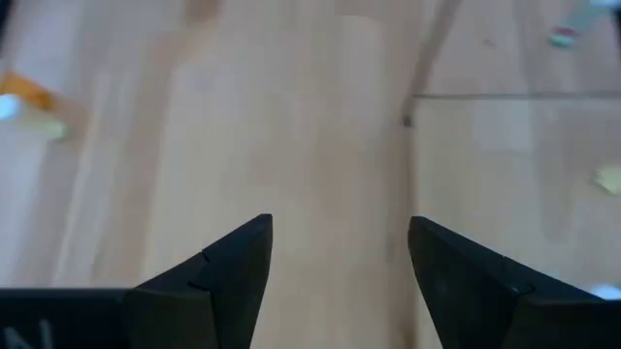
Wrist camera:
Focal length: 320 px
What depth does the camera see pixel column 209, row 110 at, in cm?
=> 34.3 cm
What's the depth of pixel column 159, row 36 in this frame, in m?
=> 0.376 m
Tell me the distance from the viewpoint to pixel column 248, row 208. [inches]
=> 12.3 in
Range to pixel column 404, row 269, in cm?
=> 28.2 cm
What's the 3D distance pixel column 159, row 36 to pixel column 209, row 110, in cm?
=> 12.4 cm
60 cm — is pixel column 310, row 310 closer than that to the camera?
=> Yes
